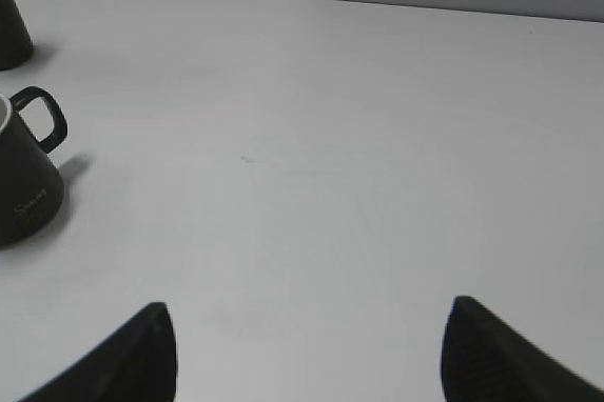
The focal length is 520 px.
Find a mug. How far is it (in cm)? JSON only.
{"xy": [11, 174], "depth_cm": 36.3}
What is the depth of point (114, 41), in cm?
57.1
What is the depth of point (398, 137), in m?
0.477
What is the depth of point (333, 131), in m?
0.482
